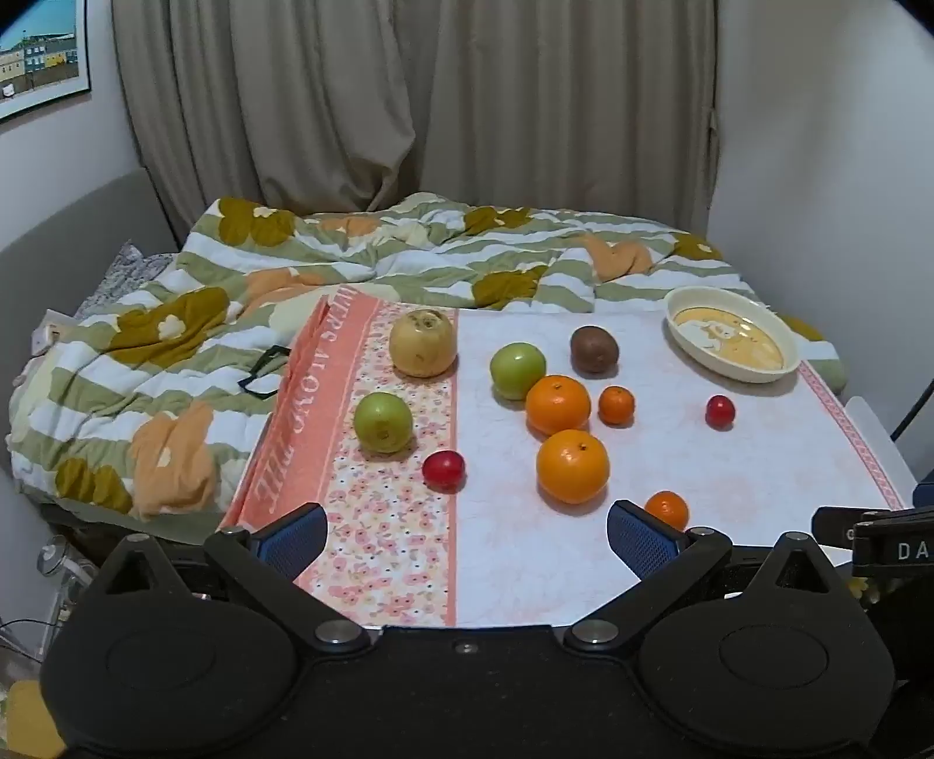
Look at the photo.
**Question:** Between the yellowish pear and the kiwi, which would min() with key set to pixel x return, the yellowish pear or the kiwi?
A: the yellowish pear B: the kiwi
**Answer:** A

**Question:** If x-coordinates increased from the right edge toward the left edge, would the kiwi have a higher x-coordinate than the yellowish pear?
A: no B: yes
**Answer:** A

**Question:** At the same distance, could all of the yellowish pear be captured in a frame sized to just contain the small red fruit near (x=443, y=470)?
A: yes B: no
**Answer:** B

